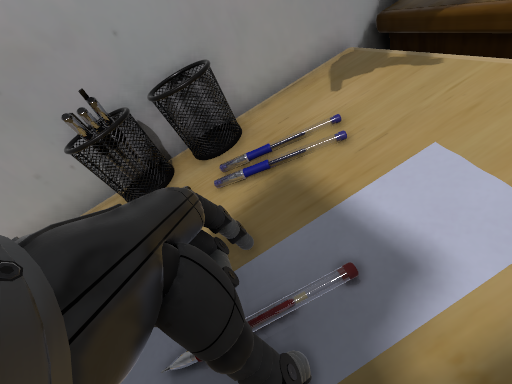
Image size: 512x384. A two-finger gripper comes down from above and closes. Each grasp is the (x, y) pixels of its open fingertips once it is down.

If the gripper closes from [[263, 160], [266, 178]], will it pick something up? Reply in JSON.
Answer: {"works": true}

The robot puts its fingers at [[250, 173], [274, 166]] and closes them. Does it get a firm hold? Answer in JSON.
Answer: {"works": false, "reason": "too_narrow"}

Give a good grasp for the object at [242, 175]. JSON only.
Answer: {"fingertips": [[236, 187], [241, 168]]}

